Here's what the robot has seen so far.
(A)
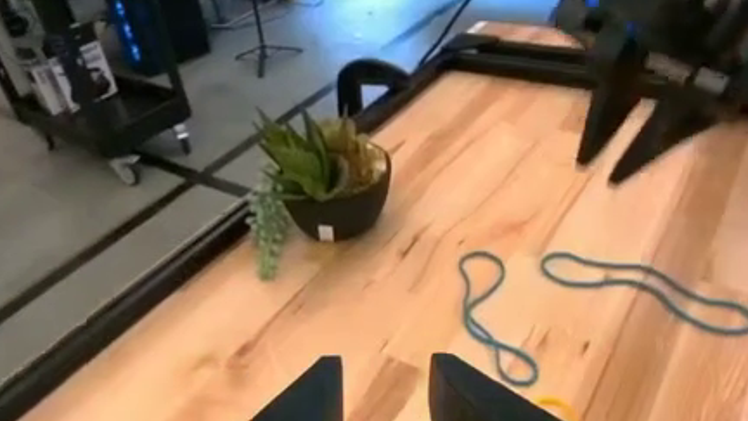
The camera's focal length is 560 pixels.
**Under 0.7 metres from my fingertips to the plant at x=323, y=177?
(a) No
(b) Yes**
(b)

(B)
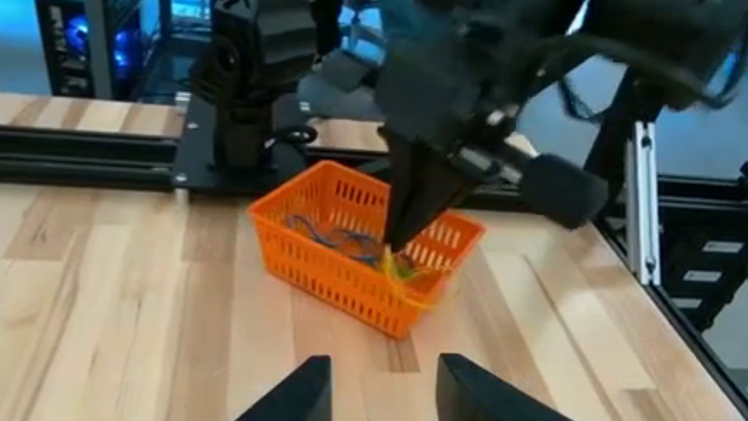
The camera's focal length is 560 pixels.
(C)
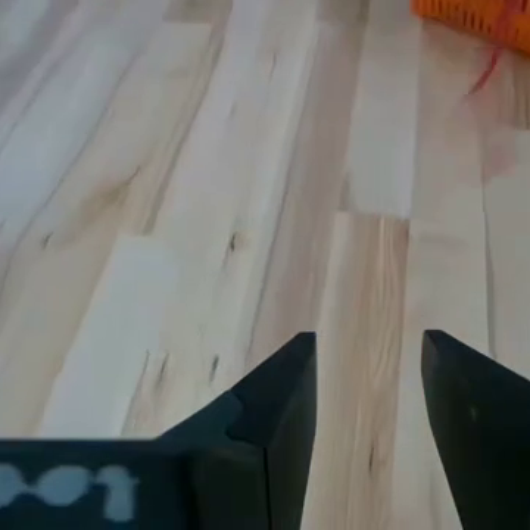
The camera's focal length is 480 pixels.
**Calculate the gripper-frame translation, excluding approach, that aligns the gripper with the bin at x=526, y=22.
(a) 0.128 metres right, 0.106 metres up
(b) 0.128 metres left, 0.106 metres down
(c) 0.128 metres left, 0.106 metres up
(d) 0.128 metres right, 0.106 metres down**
(a)

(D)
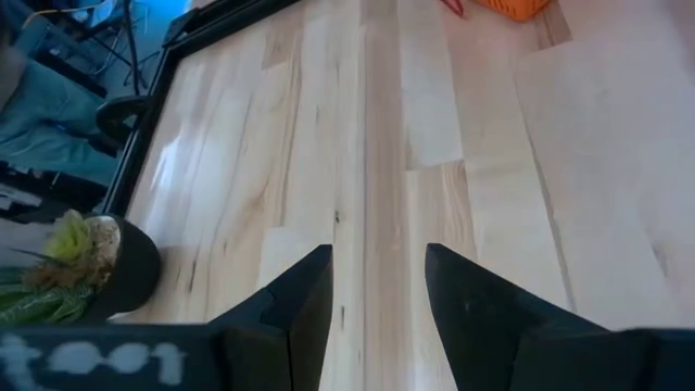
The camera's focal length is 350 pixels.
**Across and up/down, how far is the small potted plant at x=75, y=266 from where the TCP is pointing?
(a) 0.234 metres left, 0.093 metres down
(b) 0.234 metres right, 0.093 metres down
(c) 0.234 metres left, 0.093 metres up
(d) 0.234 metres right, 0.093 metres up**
(a)

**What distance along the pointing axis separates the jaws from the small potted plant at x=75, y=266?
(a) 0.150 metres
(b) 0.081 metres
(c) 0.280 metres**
(a)

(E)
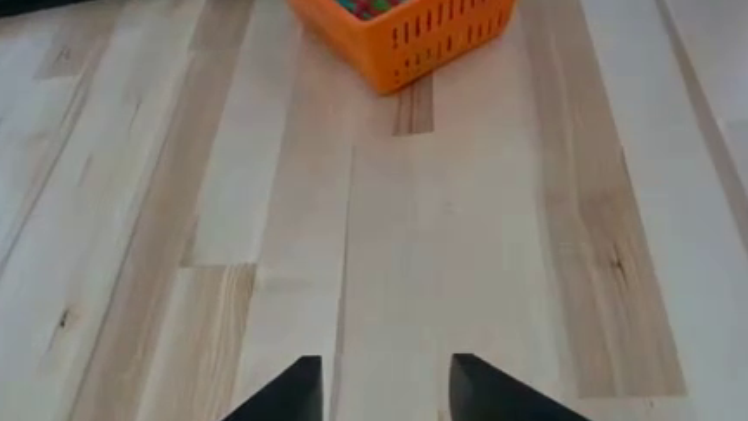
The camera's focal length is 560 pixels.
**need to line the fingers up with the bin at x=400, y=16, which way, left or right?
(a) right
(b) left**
(a)

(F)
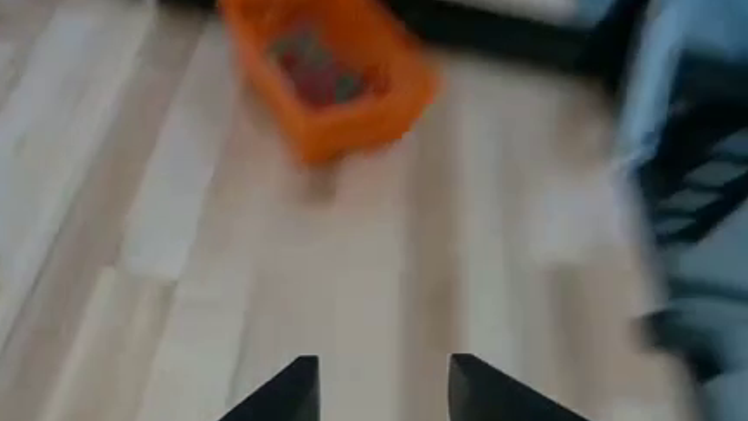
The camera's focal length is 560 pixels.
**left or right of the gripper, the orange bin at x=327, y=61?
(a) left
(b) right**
(a)

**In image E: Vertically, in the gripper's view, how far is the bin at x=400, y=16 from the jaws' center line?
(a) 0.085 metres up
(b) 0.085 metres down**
(a)

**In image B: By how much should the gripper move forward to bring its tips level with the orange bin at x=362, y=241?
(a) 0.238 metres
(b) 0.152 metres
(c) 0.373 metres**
(c)

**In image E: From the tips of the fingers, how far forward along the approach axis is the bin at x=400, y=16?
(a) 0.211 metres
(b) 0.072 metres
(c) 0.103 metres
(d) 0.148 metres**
(a)

